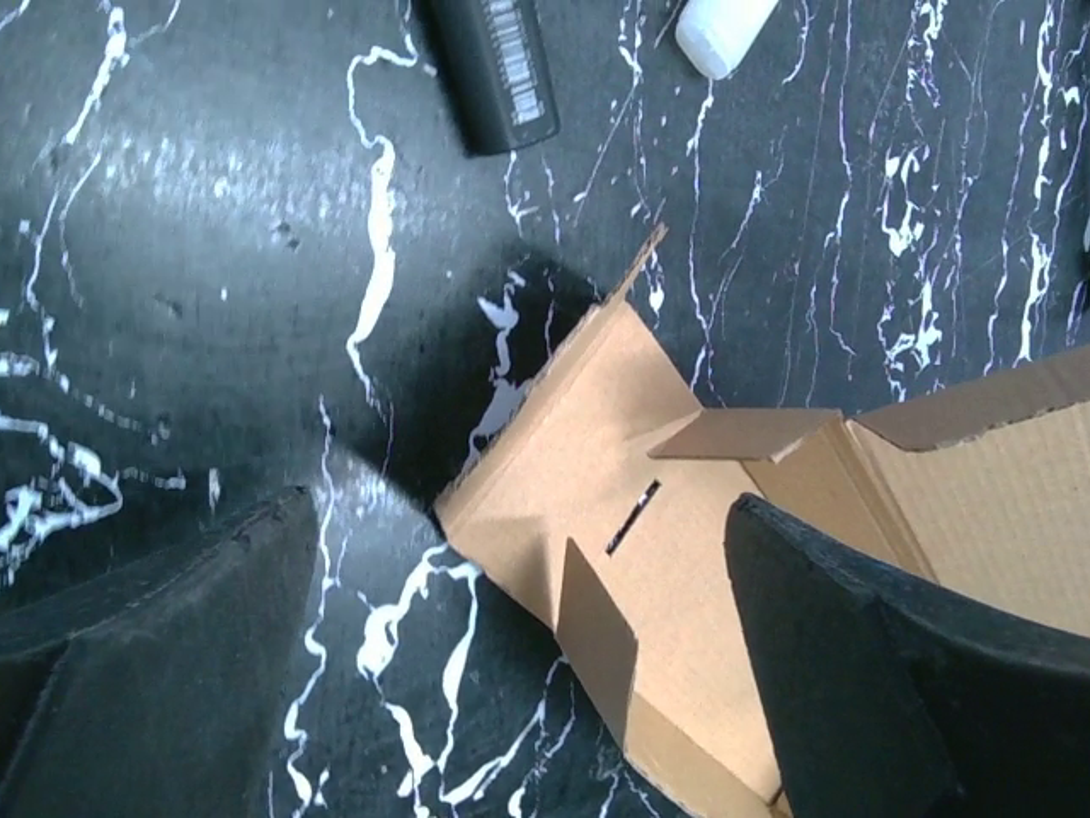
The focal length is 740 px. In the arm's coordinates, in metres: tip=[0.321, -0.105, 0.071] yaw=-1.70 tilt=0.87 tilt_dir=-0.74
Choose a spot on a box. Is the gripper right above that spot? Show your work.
Box: pixel (1087, 450)
Spot straight below the gripper: (402, 449)
Offset right in the image ≈ 0.166 m
Offset up in the image ≈ -0.003 m
Image right, in the arm's axes = (cos(yaw), sin(yaw)) = (cos(-1.70), sin(-1.70)) = (-0.129, -0.992)
Image up, in the arm's axes = (-sin(yaw), cos(yaw)) = (0.992, -0.129)
Move = offset right × image right + offset up × image up = 0.166 × (-0.129, -0.992) + (-0.003) × (0.992, -0.129) = (-0.024, -0.164) m
Goal = tip + move = (0.321, -0.105) + (-0.024, -0.164) = (0.297, -0.269) m
Distance to move = √((-0.024)² + (-0.164)²) = 0.166 m
Lined up (within 0.02 m)? 0.166 ≥ 0.02, so no
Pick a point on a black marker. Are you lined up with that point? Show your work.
Black marker: pixel (496, 60)
Spot straight below the gripper: (402, 449)
Offset right in the image ≈ 0.020 m
Offset up in the image ≈ 0.095 m
Image right, in the arm's axes = (cos(yaw), sin(yaw)) = (cos(-1.70), sin(-1.70)) = (-0.129, -0.992)
Image up, in the arm's axes = (-sin(yaw), cos(yaw)) = (0.992, -0.129)
Move = offset right × image right + offset up × image up = 0.020 × (-0.129, -0.992) + 0.095 × (0.992, -0.129) = (0.092, -0.032) m
Goal = tip + move = (0.321, -0.105) + (0.092, -0.032) = (0.413, -0.137) m
Distance to move = √(0.092² + (-0.032)²) = 0.097 m
Lined up (within 0.02 m)? 0.097 ≥ 0.02, so no
